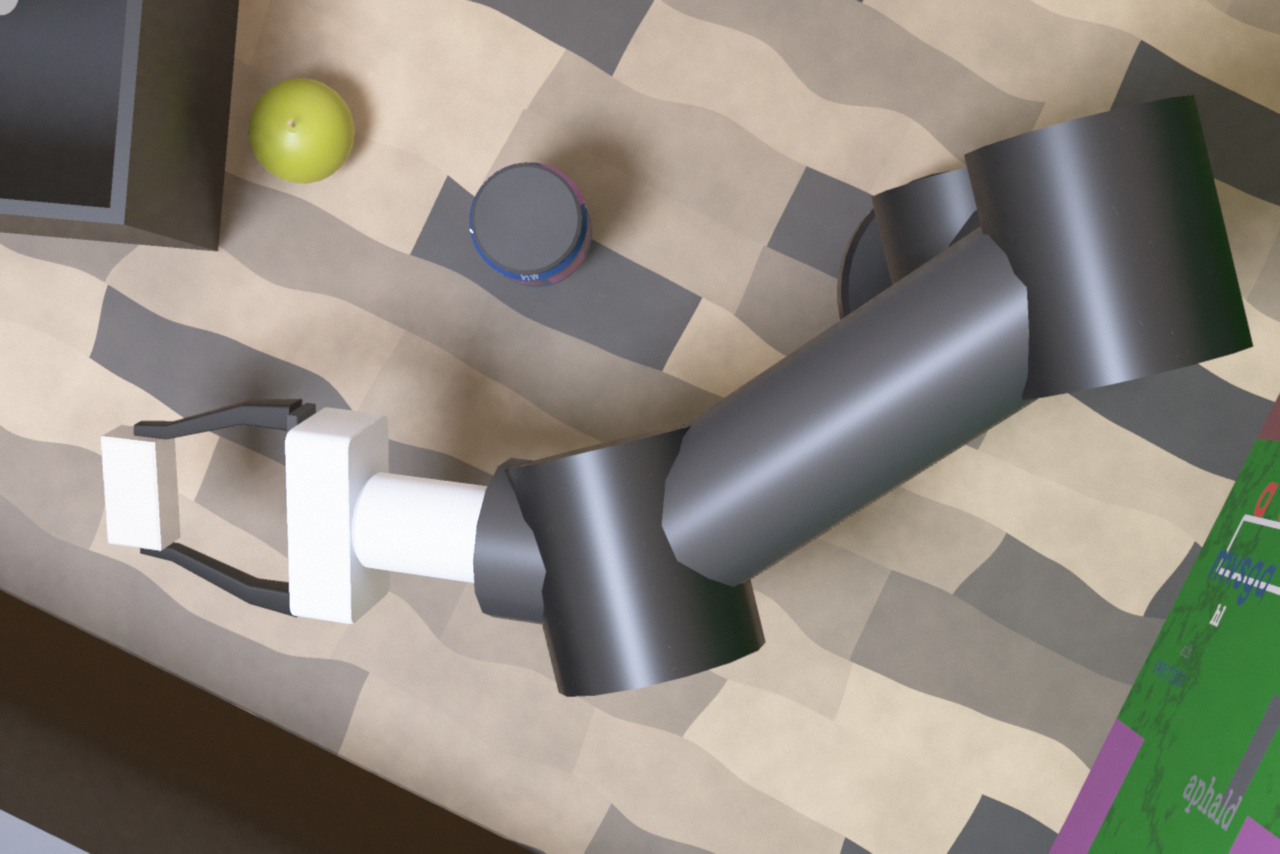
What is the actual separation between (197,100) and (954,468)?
1.594 ft

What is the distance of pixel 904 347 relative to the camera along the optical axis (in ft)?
3.075

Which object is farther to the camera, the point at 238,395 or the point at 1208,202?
the point at 238,395

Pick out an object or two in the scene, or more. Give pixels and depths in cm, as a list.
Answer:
- block [140, 489]: 109.3 cm

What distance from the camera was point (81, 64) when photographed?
123.8cm

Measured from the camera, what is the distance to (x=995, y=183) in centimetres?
91.6

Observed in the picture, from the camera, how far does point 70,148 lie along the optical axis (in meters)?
1.240

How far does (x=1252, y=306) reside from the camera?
1.239 metres

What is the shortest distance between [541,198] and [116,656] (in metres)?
0.497

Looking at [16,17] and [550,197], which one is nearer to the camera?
[550,197]

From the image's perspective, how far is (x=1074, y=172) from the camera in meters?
0.891

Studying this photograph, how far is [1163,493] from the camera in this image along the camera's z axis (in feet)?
4.076

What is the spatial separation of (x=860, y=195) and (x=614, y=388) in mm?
185

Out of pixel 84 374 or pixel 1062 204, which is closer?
pixel 1062 204

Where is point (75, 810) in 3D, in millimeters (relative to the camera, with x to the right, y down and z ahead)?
(-289, 196, 1071)

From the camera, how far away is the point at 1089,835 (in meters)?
1.187

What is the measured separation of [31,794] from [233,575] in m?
0.149

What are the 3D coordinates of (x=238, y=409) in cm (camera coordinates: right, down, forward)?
(-20.5, -0.9, 106.7)
